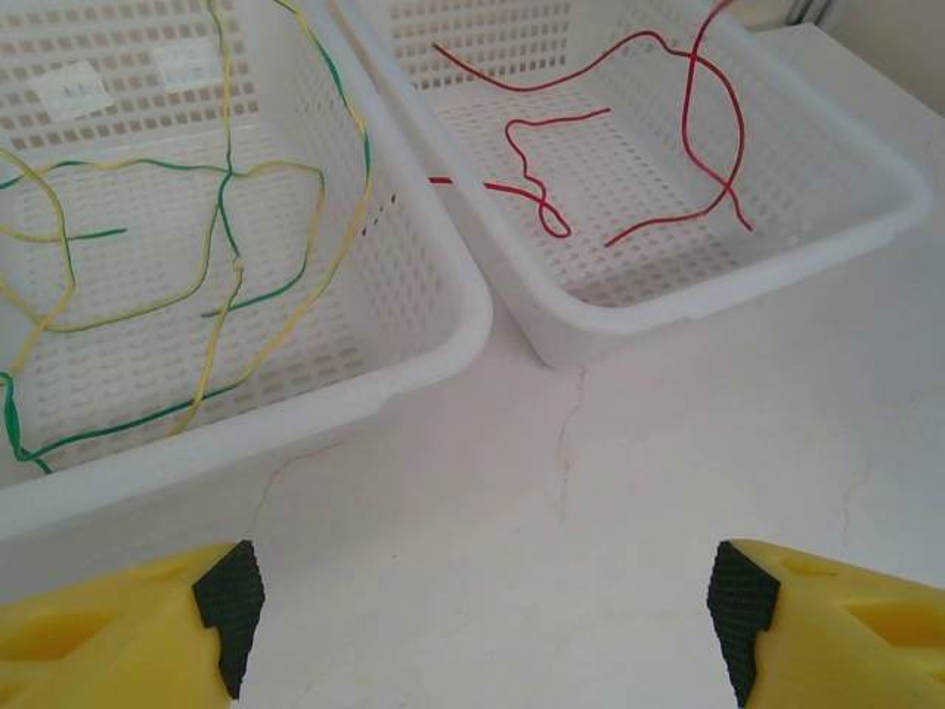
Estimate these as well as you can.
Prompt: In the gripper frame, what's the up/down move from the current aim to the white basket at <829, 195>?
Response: up: 0.003 metres

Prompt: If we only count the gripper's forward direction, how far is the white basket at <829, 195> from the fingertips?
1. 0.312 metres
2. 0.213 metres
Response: 1. 0.312 metres

